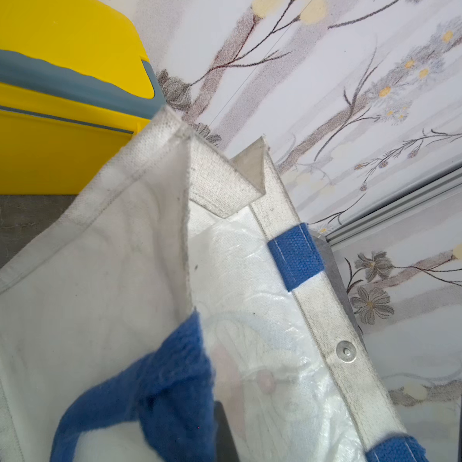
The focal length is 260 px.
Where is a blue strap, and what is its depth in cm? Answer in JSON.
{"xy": [296, 254], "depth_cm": 20.7}
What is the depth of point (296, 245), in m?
0.207
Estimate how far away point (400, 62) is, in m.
0.435
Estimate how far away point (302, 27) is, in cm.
37.9
